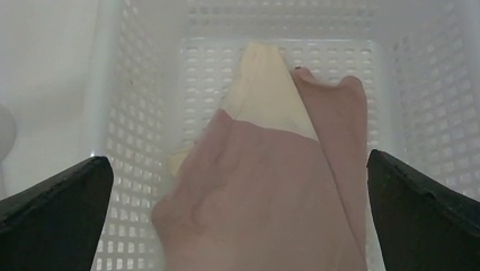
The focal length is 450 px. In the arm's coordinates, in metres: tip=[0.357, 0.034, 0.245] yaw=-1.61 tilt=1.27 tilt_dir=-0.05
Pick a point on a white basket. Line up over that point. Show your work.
White basket: at (380, 7)
Where the gripper would land: (239, 236)
Gap right in the picture ≈ 0.118 m
Gap up in the picture ≈ 0.183 m
Picture right, in the arm's axes = (cos(yaw), sin(yaw)) = (cos(-1.61), sin(-1.61)) = (-0.039, -0.999)
Picture up, in the arm's axes = (-sin(yaw), cos(yaw)) = (0.999, -0.039)
Move = gap right × picture right + gap up × picture up = 0.118 × (-0.039, -0.999) + 0.183 × (0.999, -0.039) = (0.178, -0.125) m
Target = tip + move = (0.357, 0.034) + (0.178, -0.125) = (0.535, -0.091) m
Length of the move = √(0.178² + (-0.125)²) = 0.218 m
Lined up before moving (within 0.02 m)? 0.218 ≥ 0.02, so no
